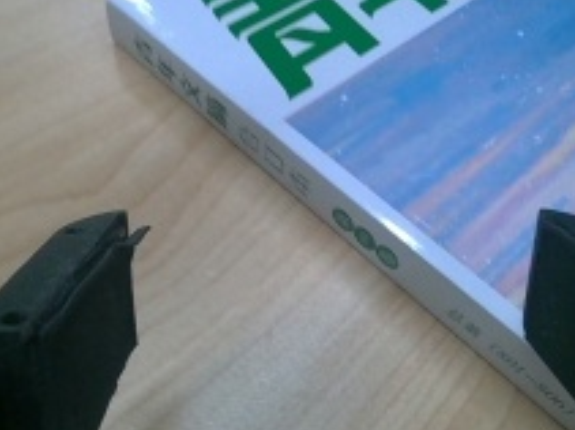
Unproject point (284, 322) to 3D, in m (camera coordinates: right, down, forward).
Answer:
(-0.001, 0.025, 0.138)

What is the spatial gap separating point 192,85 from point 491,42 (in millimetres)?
91

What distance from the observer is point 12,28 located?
0.190 meters

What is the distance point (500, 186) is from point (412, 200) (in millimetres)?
23

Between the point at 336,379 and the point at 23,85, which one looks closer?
the point at 336,379

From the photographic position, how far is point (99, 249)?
77 millimetres

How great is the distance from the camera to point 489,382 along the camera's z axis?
0.442ft

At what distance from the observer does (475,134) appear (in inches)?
6.16

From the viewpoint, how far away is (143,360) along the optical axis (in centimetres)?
13.0

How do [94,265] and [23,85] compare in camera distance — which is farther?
[23,85]

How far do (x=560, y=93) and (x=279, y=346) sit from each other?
0.353 feet

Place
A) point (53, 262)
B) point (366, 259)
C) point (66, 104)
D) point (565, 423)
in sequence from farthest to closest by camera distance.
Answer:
point (66, 104)
point (366, 259)
point (565, 423)
point (53, 262)

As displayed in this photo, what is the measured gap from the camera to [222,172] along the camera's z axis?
0.163m

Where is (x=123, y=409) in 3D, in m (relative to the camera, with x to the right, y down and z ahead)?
(-0.034, 0.041, 0.123)

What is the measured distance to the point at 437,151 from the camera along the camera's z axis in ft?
0.499

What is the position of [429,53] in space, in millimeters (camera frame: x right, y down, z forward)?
(42, -48, 175)

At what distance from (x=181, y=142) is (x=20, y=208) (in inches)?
1.83

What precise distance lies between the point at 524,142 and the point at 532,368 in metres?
0.061

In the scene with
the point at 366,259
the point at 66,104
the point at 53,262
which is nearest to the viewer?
the point at 53,262

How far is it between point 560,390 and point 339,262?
56 millimetres

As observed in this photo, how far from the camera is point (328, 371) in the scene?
0.132 m

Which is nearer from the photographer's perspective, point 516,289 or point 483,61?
point 516,289

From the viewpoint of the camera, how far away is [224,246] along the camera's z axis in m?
0.149
